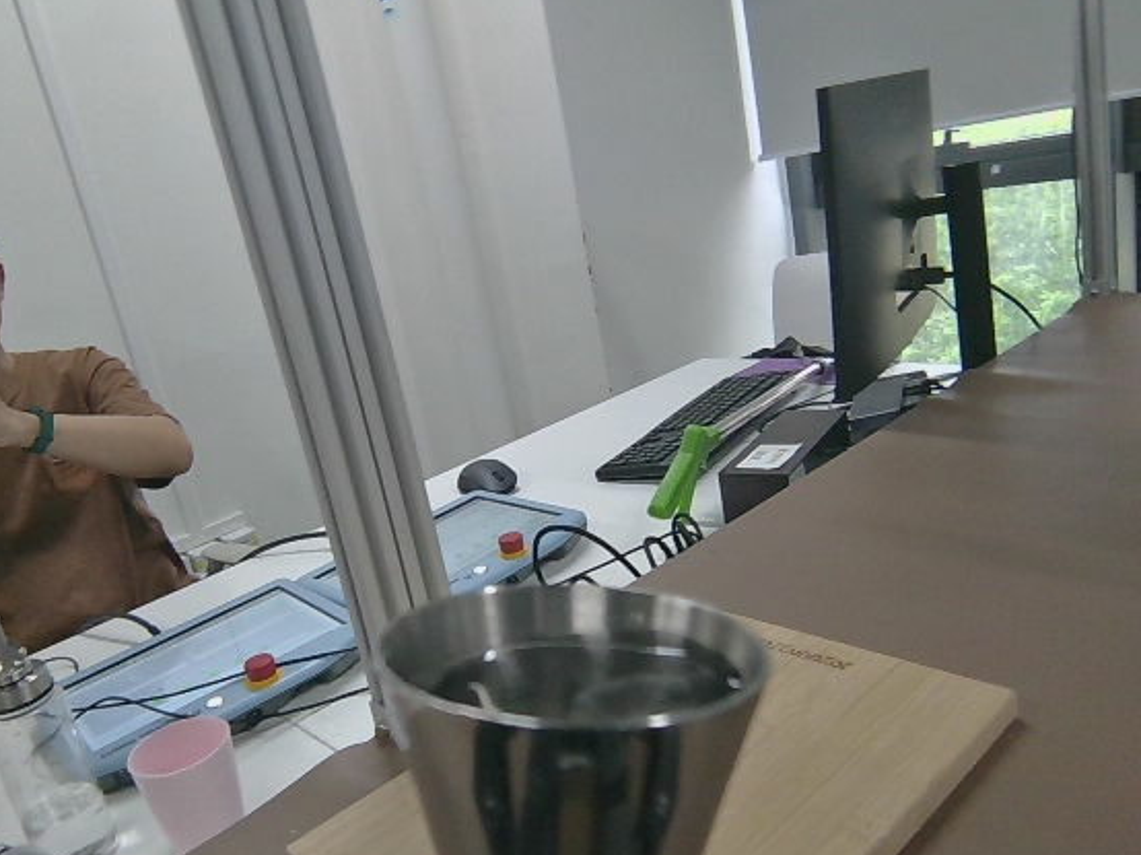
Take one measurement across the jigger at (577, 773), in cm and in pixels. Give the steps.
Physical size ≈ 3.5 cm
Opposite edges: (410, 773), (732, 773)
Size in the image = 732 - 410 = 322 px
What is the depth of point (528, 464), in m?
1.450
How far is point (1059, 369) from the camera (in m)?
1.062
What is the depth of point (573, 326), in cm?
256.5
